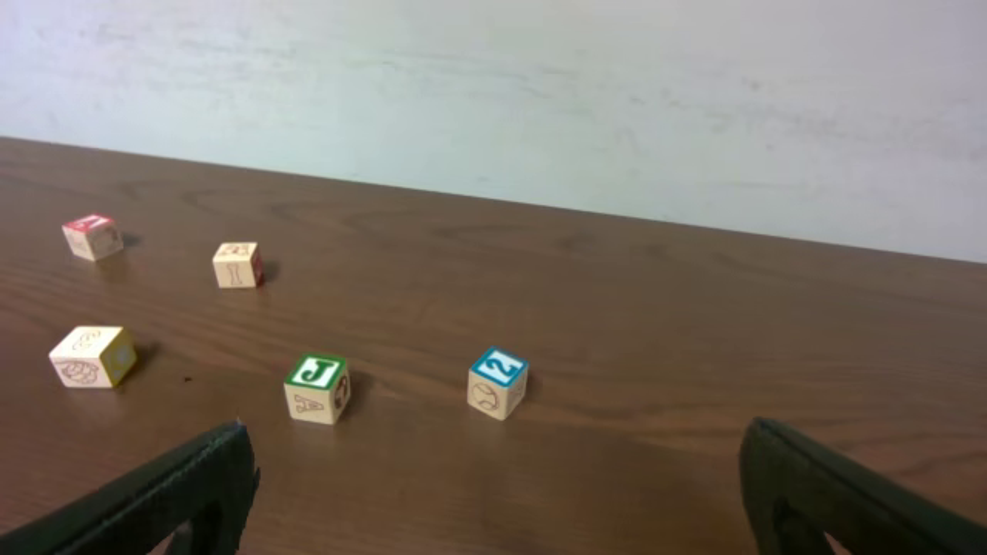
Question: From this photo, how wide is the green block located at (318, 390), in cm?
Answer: 4.2 cm

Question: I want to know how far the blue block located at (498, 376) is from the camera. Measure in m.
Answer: 0.322 m

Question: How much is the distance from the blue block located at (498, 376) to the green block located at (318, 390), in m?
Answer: 0.111 m

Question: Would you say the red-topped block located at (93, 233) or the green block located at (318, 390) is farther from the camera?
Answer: the red-topped block

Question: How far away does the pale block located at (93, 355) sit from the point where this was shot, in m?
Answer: 0.313 m

